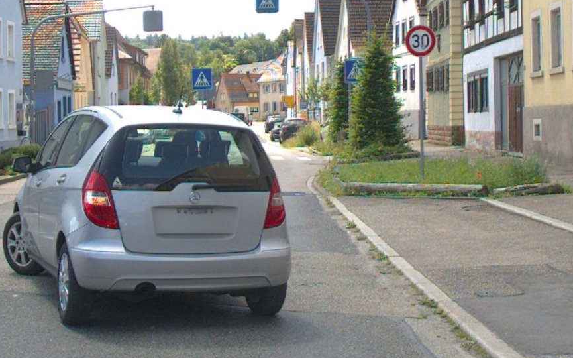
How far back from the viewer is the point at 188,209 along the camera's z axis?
7.76 metres

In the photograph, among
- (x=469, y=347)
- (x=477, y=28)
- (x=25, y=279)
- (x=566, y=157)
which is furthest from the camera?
(x=477, y=28)

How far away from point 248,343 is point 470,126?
3285 centimetres

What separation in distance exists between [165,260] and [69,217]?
0.78 m

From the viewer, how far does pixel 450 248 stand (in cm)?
1250

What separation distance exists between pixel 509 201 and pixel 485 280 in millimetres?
7858

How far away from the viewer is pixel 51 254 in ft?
29.8

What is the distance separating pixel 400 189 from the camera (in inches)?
803

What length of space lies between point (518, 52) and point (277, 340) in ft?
84.1

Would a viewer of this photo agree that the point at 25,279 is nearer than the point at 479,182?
Yes

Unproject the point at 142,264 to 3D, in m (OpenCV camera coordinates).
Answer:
(-1.02, 0.57, 7.57)

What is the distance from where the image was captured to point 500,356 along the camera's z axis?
7091 mm

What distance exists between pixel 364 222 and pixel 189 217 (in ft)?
26.7

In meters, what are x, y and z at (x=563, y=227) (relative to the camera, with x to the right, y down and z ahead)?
(3.57, 0.58, 14.06)

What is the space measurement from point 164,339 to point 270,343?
2.44 feet

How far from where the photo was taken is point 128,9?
44259 millimetres

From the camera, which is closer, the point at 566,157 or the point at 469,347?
the point at 469,347

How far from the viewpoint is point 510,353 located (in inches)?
277

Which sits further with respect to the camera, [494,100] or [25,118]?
[25,118]

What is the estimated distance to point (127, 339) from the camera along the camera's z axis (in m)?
7.62

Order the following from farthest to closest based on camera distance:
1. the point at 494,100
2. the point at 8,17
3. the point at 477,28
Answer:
the point at 8,17, the point at 477,28, the point at 494,100

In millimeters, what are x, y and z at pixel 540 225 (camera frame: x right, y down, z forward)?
(3364, 576, 14442)

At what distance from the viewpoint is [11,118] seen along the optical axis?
41622 millimetres
